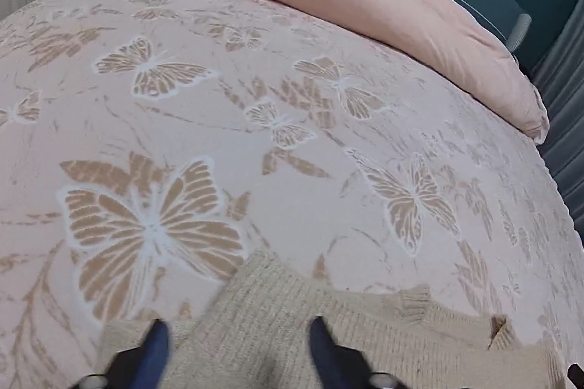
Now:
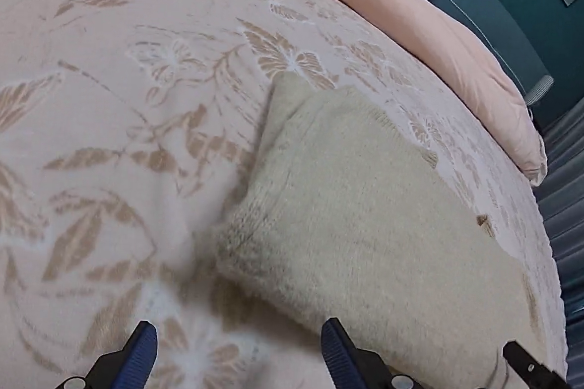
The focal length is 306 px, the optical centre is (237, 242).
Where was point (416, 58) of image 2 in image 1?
[381, 43]
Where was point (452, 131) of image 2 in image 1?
[447, 153]
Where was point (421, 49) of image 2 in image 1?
[383, 31]
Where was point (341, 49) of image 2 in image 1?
[259, 107]
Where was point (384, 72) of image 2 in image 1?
[338, 108]
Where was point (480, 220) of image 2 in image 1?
[495, 322]
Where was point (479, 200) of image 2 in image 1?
[493, 264]
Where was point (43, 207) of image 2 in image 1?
out of view
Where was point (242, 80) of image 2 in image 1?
[54, 359]
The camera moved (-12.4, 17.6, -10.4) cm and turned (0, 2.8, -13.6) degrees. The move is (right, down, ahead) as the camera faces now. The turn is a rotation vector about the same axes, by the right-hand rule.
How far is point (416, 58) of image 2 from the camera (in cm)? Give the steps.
Match in image 1: (381, 43)
Lens distortion: too large to triangulate
Depth ≈ 73.3 cm
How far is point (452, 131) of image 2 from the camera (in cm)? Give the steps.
Match in image 1: (447, 153)
Lens distortion: too large to triangulate
Depth ≈ 50.1 cm
